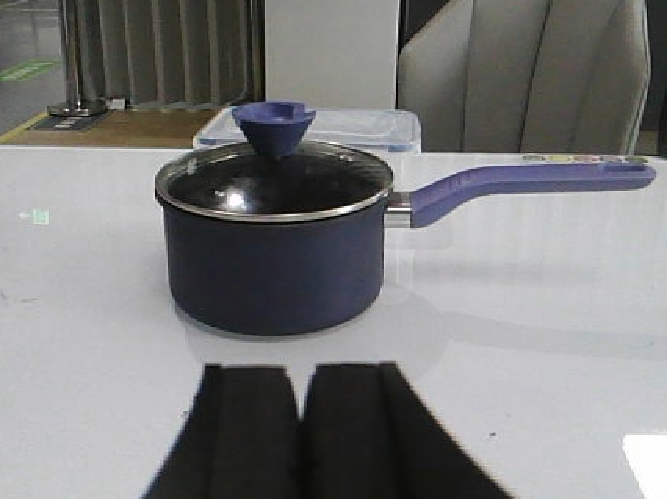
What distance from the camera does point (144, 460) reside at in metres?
0.411

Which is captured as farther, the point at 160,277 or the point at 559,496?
the point at 160,277

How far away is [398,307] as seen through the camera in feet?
1.876

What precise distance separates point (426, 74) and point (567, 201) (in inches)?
35.68

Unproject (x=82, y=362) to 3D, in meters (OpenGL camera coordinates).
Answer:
(-0.162, -0.073, -0.495)

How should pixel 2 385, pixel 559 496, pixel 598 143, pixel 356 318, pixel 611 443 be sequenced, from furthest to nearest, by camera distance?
pixel 598 143 > pixel 356 318 > pixel 2 385 > pixel 611 443 > pixel 559 496

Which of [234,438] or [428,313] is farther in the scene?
[428,313]

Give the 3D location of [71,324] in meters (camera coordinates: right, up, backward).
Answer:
(-0.184, -0.053, -0.535)

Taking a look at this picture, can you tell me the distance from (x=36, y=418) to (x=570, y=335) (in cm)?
35.0

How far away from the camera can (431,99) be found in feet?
5.395

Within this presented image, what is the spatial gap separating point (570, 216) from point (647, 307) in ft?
0.584

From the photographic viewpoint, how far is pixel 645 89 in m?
1.389

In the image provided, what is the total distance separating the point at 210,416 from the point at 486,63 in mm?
1635

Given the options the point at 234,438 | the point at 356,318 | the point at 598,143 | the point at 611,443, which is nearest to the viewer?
the point at 234,438

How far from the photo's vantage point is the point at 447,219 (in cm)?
72.9

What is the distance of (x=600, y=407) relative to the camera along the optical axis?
0.468 m

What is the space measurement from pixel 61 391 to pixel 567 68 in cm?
134.1

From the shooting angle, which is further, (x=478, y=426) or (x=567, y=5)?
(x=567, y=5)

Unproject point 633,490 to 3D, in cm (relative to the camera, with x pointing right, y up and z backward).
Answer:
(14.9, -12.0, -40.5)

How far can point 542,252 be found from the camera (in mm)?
669

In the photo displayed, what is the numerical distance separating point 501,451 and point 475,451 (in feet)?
0.046

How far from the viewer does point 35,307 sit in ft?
1.826

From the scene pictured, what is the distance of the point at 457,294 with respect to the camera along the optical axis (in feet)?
1.944
